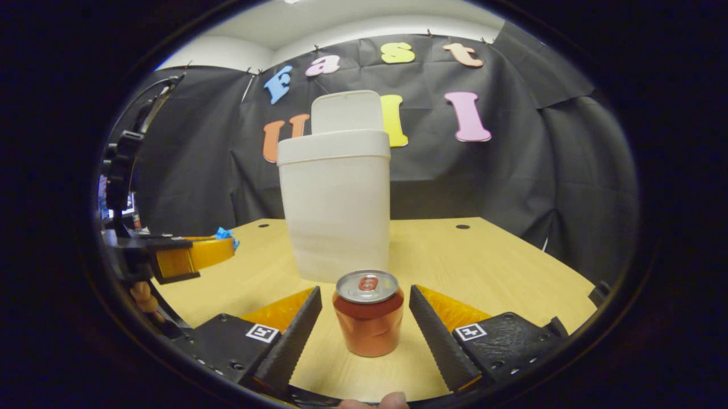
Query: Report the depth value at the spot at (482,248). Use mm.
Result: 404 mm.
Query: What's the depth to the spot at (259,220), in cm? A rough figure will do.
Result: 89 cm.
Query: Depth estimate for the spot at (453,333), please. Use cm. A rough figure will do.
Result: 6 cm.
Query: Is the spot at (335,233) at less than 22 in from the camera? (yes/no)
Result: Yes.
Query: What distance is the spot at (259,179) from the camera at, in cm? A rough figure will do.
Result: 93 cm.
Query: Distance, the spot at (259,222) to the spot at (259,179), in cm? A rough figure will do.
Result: 30 cm.
